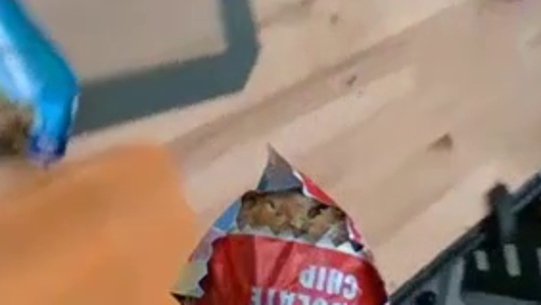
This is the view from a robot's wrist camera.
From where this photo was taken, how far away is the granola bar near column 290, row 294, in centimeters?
about 7.6 cm

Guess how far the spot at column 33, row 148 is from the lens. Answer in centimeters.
about 27.2 cm

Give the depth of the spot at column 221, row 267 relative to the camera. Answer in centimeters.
about 7.7 cm

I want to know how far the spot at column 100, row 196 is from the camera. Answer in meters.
about 0.321 m

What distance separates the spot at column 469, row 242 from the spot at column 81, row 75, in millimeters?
about 383 mm

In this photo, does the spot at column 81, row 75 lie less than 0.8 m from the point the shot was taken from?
yes

